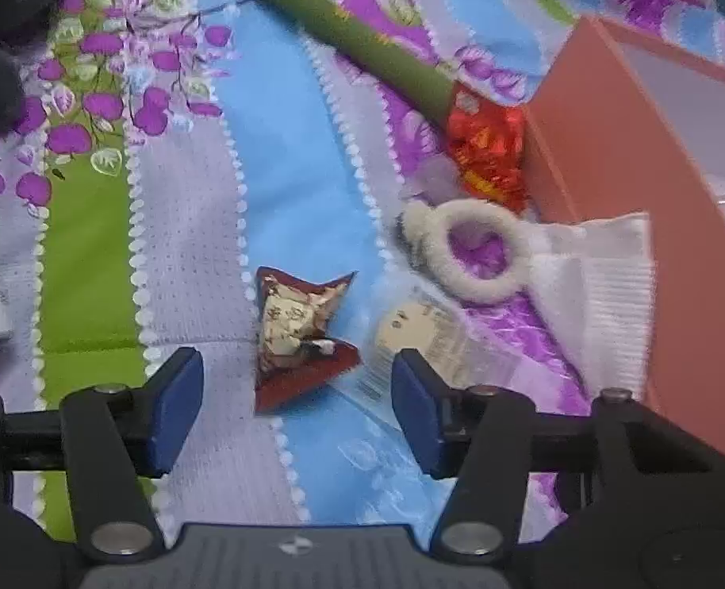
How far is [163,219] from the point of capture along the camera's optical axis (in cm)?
27.7

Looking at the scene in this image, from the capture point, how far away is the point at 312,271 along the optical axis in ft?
0.973

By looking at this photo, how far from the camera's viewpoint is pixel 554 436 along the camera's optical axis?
93 millimetres

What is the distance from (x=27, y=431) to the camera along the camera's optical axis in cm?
8.3

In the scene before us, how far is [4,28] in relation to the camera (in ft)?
0.897

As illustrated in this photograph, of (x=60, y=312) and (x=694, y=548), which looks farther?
(x=60, y=312)

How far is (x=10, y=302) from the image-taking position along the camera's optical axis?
23.3 centimetres

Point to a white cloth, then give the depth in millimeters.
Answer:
(602,281), 310 millimeters

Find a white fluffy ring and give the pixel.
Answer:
[482, 248]

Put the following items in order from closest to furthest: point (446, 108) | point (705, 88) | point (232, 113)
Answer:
point (232, 113) < point (446, 108) < point (705, 88)

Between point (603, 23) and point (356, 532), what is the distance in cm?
38.2

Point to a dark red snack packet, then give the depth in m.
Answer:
(300, 336), 0.254 m

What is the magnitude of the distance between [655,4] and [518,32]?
1.161 feet

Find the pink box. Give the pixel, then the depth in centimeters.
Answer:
[720, 298], 25.3 centimeters

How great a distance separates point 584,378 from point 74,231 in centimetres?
27.7

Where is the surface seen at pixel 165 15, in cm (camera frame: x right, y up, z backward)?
(-13.6, 19.4, -36.7)

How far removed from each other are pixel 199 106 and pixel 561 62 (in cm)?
23.7

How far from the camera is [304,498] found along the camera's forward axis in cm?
24.0

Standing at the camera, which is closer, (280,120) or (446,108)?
(280,120)

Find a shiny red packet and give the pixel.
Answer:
[486, 145]

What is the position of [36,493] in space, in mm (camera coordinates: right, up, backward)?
(-121, -80, -194)

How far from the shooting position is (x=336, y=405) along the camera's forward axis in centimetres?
26.8
